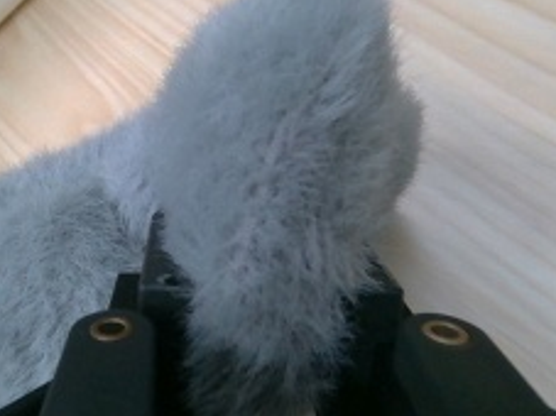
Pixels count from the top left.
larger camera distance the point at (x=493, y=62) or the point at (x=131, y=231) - the point at (x=493, y=62)
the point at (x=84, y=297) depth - 12 centimeters
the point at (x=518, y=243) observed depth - 15 centimeters
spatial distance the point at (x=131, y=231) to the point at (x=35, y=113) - 12 centimeters
